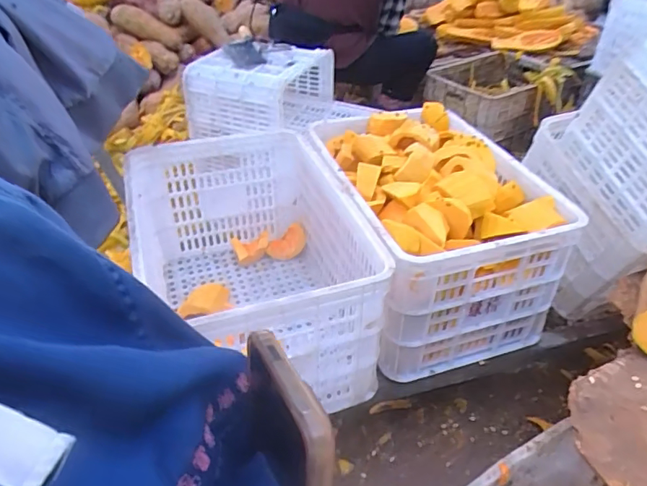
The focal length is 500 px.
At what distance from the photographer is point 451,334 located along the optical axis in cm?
84.7

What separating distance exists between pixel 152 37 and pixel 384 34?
1.19 meters

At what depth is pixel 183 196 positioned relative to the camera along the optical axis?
1.07m

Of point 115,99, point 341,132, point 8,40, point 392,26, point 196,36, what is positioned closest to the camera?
point 8,40

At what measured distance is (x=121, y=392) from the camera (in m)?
0.20

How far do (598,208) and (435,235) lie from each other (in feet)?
1.17

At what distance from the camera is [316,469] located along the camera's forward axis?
193mm

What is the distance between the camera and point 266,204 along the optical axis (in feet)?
3.63

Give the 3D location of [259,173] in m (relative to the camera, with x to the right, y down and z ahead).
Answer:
(-0.136, -0.149, 1.076)

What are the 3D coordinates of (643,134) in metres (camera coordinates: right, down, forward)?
(0.559, -0.189, 0.855)

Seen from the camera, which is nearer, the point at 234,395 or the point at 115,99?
the point at 234,395

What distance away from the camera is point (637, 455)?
0.62 metres

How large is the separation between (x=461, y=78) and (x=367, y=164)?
4.217ft

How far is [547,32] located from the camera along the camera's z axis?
6.616 ft

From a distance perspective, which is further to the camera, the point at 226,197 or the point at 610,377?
the point at 226,197

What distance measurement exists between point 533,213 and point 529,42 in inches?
59.55

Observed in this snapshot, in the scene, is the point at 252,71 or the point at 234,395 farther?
the point at 252,71

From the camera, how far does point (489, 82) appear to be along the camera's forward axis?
2.04 meters

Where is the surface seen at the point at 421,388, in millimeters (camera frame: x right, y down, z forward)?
(177, 263, 898)

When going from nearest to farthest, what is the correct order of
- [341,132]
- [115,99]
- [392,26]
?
1. [115,99]
2. [341,132]
3. [392,26]

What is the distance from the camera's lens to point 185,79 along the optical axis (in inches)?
49.45

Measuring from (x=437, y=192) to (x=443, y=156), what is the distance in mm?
149

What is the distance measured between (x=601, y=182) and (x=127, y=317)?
93.8cm
